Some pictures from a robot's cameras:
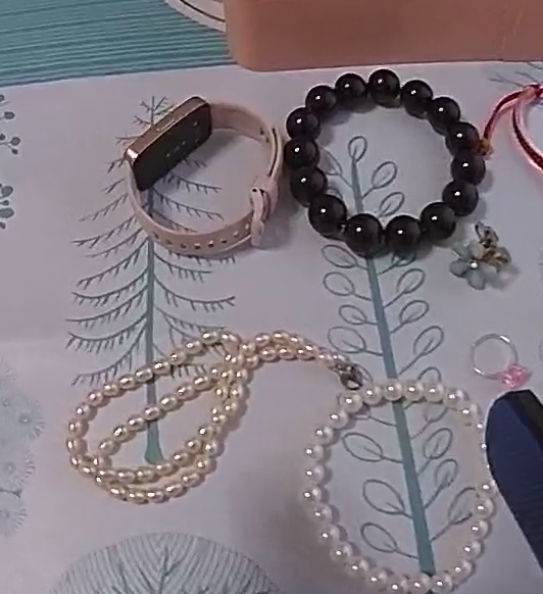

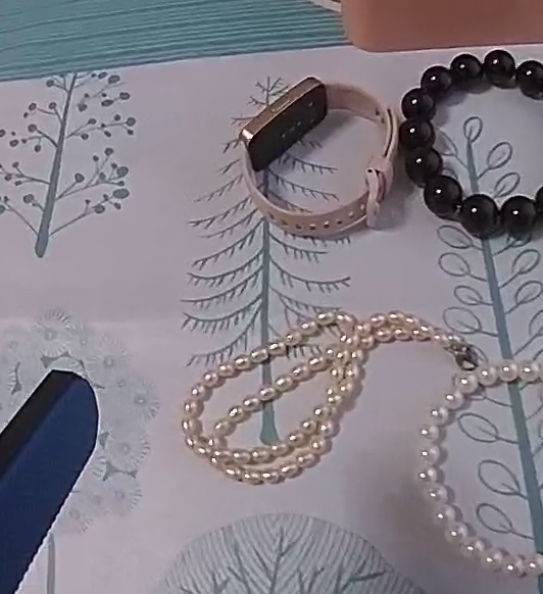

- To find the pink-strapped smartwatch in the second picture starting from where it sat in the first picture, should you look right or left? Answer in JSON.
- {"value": "right"}
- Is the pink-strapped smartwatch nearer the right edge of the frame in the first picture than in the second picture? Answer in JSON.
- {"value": "no"}
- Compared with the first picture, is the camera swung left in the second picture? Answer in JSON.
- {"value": "yes"}
